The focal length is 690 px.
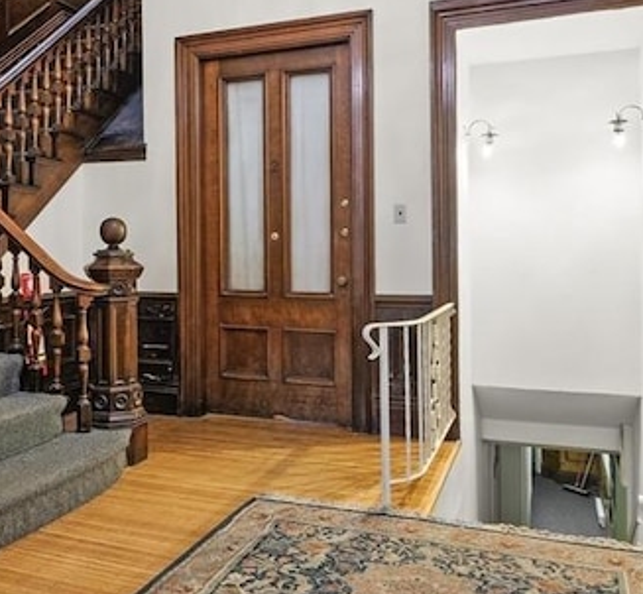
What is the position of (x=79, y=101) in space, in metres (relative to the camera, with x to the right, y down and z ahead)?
(-1.69, -1.37, 4.68)

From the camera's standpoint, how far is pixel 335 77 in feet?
13.4

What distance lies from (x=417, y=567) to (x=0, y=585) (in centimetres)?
136

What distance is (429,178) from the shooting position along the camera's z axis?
388 cm

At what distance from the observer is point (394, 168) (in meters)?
3.96

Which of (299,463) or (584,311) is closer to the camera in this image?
(299,463)

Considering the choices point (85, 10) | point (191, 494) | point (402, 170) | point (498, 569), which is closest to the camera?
point (498, 569)

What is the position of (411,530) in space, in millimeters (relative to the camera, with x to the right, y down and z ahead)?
(340, 873, 2707)

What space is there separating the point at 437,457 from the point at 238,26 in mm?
2839

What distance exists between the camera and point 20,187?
4232mm

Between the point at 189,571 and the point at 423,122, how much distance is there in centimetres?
264

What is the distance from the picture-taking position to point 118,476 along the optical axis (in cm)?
327

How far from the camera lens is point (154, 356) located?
15.0ft

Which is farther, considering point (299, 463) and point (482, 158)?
point (482, 158)

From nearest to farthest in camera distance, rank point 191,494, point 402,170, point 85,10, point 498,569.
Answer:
1. point 498,569
2. point 191,494
3. point 402,170
4. point 85,10

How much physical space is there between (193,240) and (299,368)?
107 cm

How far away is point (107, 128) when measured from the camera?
4957mm

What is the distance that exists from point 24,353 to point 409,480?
1945 mm

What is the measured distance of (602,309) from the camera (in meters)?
5.20

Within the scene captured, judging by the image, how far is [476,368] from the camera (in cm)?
551

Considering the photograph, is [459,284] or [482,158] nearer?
[459,284]

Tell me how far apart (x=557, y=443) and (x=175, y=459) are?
3.29m

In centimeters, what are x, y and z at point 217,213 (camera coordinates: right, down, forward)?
(-68, -55, 444)
